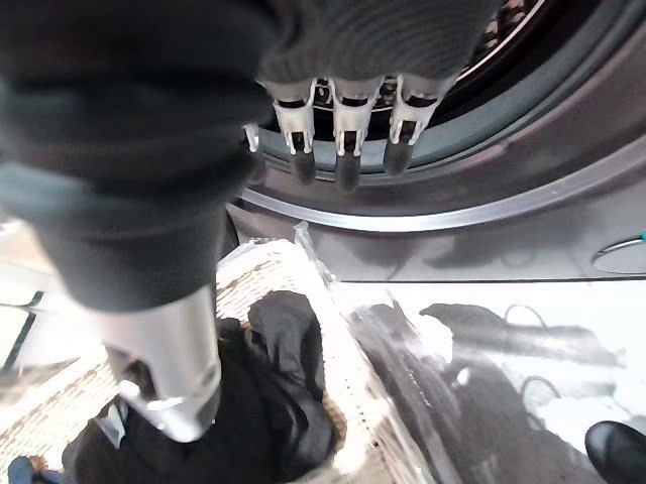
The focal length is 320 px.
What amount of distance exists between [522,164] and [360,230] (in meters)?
0.174

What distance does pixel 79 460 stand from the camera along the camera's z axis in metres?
0.234

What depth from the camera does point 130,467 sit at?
8.63 inches

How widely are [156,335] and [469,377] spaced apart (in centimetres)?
48.9

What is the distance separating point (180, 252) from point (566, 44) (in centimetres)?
25.9

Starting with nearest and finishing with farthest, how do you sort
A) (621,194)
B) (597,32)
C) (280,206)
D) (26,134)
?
1. (26,134)
2. (597,32)
3. (621,194)
4. (280,206)

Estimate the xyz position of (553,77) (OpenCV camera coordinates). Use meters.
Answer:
(0.159, -0.117, 0.204)

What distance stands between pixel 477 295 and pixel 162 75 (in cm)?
53.1

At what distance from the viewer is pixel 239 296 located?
298mm

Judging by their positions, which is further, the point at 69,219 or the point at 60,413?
the point at 60,413

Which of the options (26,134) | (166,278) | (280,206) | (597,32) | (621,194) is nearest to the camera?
(26,134)

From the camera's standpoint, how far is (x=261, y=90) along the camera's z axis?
0.198ft

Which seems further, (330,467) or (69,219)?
(330,467)

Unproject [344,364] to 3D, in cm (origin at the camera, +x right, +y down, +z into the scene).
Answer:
(2.5, 7.3, 21.7)

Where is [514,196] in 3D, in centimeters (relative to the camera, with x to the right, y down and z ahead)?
(18.3, -5.5, 28.4)

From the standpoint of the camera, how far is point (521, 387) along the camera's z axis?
421 millimetres

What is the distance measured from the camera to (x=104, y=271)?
6.1 cm

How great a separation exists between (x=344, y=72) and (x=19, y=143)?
60 millimetres

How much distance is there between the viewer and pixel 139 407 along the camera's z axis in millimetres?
90

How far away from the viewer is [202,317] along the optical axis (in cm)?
8.1

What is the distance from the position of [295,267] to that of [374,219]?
0.419 feet

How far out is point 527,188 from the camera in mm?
272
